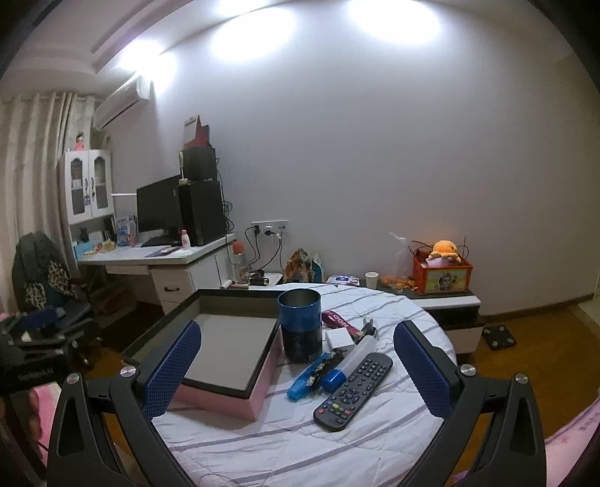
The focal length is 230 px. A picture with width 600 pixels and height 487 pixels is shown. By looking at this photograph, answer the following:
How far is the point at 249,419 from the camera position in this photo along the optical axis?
0.234m

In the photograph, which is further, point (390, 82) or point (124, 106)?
point (124, 106)

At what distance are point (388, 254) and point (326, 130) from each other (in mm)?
811

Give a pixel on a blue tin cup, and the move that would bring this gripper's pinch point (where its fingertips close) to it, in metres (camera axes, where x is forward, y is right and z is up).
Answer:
(300, 326), offset (0.195, 0.006, -0.065)

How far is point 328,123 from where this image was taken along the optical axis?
115.8cm

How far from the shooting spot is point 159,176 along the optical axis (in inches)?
60.36

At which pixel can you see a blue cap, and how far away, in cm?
(333, 381), 27.6 cm

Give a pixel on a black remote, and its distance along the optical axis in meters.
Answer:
(355, 385), 0.268 meters

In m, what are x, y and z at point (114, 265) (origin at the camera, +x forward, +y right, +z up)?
(1.191, -1.207, -0.061)

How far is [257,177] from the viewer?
1.359 meters

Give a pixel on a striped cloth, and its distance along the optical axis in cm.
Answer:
(300, 445), 19.3 cm

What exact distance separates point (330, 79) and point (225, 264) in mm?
1310

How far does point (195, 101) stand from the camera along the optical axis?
1.288 metres

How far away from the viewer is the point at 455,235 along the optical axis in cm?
114.8

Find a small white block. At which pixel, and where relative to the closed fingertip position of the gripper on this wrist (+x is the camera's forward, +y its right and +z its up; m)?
(338,339), offset (0.239, 0.072, -0.103)

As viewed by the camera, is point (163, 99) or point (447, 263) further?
point (163, 99)

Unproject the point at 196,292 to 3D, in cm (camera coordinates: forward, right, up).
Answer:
(51.8, -23.8, -8.5)

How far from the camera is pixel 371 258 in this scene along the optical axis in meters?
1.329

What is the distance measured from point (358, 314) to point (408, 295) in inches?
31.71

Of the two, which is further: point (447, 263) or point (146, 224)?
point (146, 224)

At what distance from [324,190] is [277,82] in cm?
76.9

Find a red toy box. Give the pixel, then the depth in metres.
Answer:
[443,275], 1.040 metres

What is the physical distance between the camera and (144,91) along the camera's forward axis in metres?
1.280
